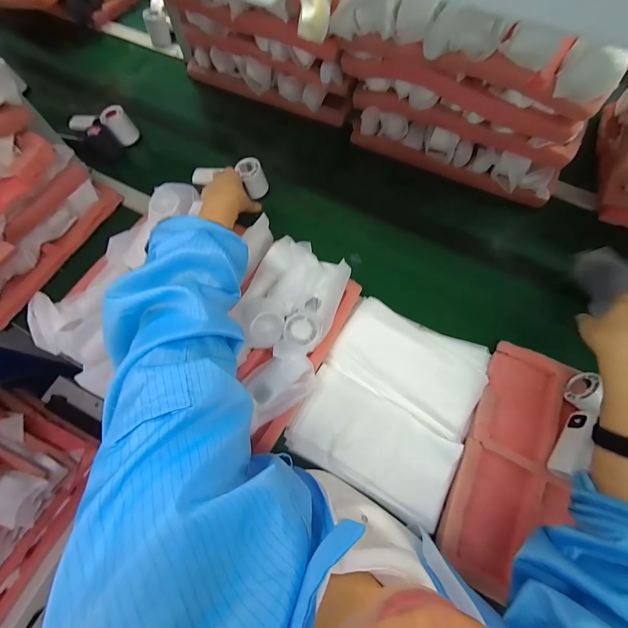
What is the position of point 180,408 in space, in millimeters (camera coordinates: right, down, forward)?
(-91, 64, 202)

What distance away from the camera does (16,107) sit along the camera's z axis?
445 mm

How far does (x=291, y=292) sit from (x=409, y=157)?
0.431m

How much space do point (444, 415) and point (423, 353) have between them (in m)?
0.101

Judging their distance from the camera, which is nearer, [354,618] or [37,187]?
[354,618]

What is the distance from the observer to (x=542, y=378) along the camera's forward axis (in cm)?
46.6

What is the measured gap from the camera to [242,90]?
708 mm

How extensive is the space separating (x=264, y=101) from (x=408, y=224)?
559 millimetres

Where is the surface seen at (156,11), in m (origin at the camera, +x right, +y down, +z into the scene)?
(-0.419, -0.803, 0.783)

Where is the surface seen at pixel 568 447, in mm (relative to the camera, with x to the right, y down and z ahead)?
(345, 182, 400)

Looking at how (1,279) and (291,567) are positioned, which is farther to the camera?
(1,279)

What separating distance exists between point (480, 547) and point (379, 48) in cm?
77.8

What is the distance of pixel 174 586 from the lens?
136 mm

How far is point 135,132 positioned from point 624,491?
103.2cm

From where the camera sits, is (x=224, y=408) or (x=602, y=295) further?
(x=602, y=295)

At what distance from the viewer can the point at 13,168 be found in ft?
1.522

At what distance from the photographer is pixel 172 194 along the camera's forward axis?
1.757ft

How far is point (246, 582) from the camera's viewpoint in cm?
15.4

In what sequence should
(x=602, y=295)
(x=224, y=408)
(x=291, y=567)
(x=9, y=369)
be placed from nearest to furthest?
(x=291, y=567) → (x=224, y=408) → (x=602, y=295) → (x=9, y=369)

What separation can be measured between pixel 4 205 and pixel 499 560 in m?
0.896

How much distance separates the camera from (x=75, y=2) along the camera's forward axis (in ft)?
2.666

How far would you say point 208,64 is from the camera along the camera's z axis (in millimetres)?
733

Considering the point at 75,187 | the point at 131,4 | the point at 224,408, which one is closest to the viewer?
the point at 224,408
